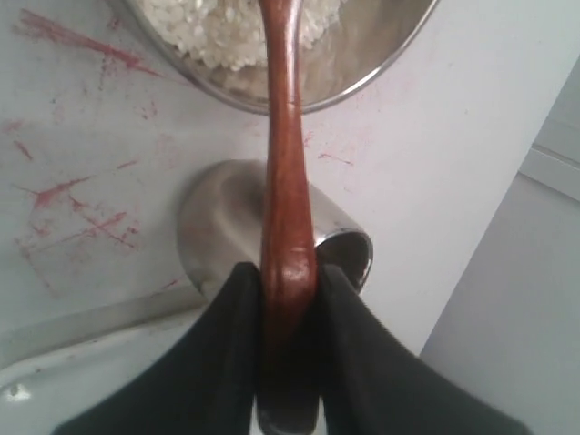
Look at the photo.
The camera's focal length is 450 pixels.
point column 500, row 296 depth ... 0.98 metres
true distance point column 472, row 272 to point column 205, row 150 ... 0.93 metres
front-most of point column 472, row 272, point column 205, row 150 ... Point column 205, row 150
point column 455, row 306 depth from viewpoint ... 1.06 metres
